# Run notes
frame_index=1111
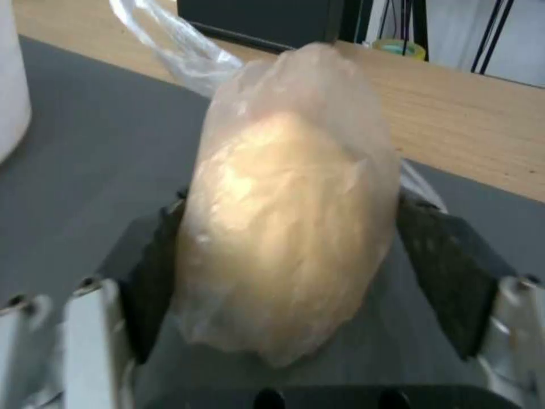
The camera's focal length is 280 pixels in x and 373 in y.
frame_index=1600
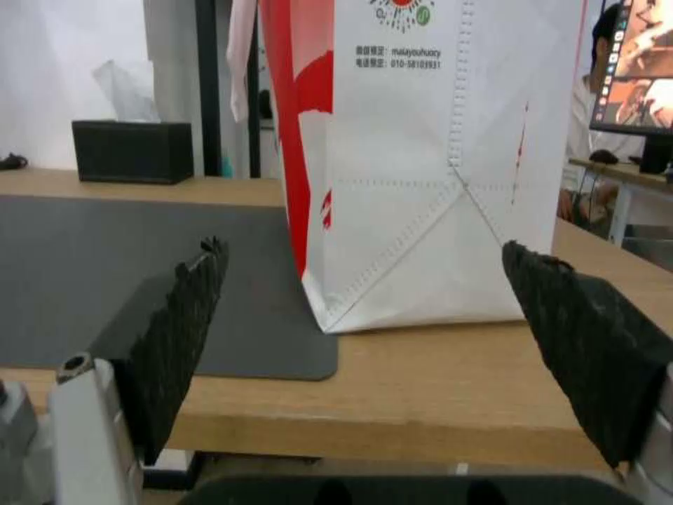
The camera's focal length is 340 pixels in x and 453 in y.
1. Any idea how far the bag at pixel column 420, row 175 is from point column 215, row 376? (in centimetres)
17.1 centimetres
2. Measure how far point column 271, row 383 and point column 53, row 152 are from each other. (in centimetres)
94.4 centimetres
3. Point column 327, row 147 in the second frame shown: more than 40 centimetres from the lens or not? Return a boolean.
false
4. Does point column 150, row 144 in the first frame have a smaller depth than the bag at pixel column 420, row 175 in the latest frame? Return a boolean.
true
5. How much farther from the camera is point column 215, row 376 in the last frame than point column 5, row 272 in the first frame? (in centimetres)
9.5 centimetres
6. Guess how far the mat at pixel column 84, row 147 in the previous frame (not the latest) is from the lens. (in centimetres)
18.3 centimetres
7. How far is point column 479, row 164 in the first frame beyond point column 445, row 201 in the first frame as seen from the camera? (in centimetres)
4.4 centimetres
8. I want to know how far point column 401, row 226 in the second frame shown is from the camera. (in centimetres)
24.4 centimetres
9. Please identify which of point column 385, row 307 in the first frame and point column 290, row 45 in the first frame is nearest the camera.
point column 385, row 307 in the first frame
